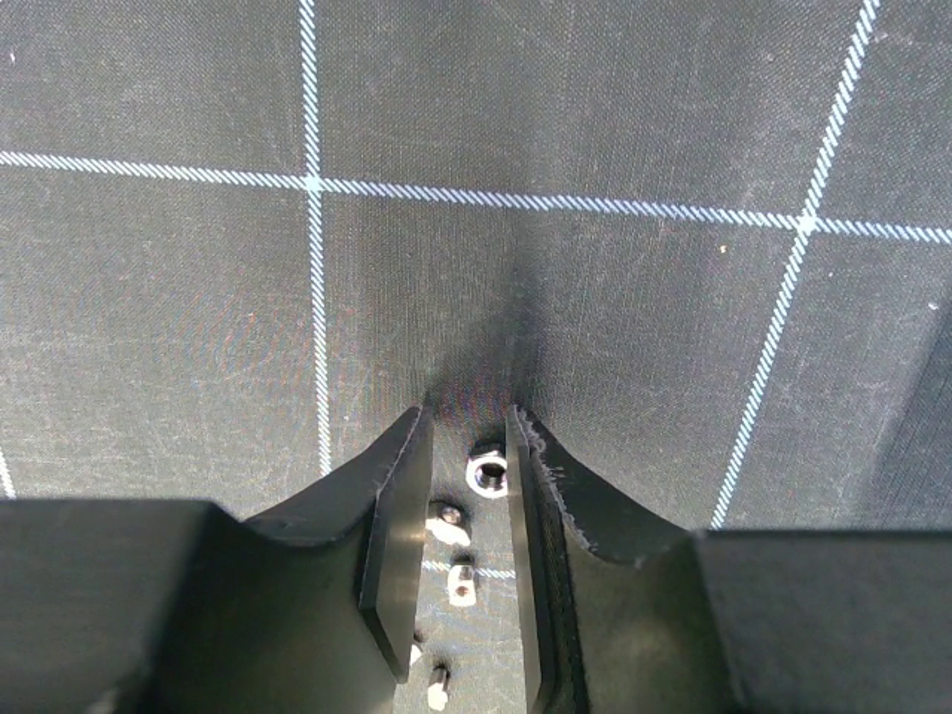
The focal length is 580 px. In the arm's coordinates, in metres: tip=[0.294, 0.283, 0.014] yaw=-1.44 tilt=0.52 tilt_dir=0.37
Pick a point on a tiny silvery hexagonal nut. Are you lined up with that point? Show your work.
Tiny silvery hexagonal nut: pixel (448, 521)
Going straight down, the gripper lands at: (469, 421)
Gap right in the image ≈ -0.006 m
Gap up in the image ≈ -0.029 m
Image right, in the arm's axes = (cos(yaw), sin(yaw)) = (cos(-1.44), sin(-1.44)) = (0.130, -0.991)
Image up, in the arm's axes = (-sin(yaw), cos(yaw)) = (0.991, 0.130)
Move = gap right × image right + gap up × image up = -0.006 × (0.130, -0.991) + (-0.029) × (0.991, 0.130) = (-0.030, 0.002) m
Target = tip + move = (0.294, 0.283) + (-0.030, 0.002) = (0.264, 0.285) m
Length of the move = √((-0.030)² + 0.002²) = 0.030 m
Lined up (within 0.02 m)? 0.030 ≥ 0.02, so no
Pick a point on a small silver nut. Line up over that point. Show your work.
Small silver nut: pixel (461, 580)
Going straight down, the gripper lands at: (469, 421)
Gap right in the image ≈ -0.002 m
Gap up in the image ≈ -0.051 m
Image right, in the arm's axes = (cos(yaw), sin(yaw)) = (cos(-1.44), sin(-1.44)) = (0.130, -0.991)
Image up, in the arm's axes = (-sin(yaw), cos(yaw)) = (0.991, 0.130)
Move = gap right × image right + gap up × image up = -0.002 × (0.130, -0.991) + (-0.051) × (0.991, 0.130) = (-0.051, -0.005) m
Target = tip + move = (0.294, 0.283) + (-0.051, -0.005) = (0.243, 0.278) m
Length of the move = √((-0.051)² + (-0.005)²) = 0.051 m
Lined up to begin with (within 0.02 m)? 0.051 ≥ 0.02, so no
